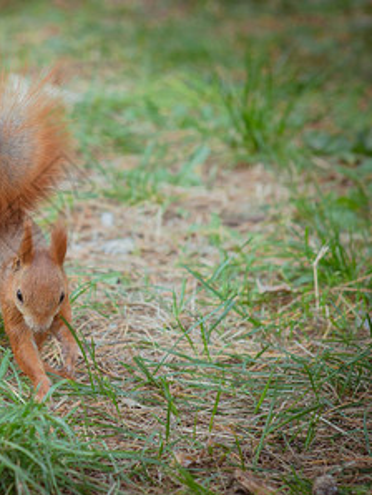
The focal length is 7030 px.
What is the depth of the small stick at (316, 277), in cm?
400.7
